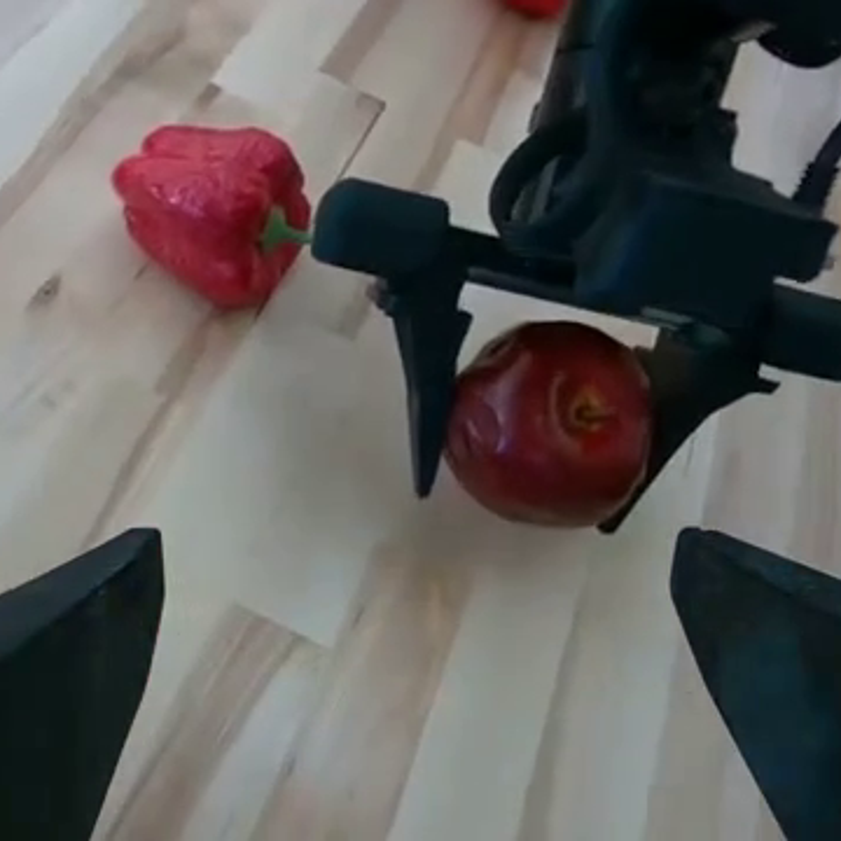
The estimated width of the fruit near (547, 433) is 64 mm.
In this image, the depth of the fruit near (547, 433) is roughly 237 mm.
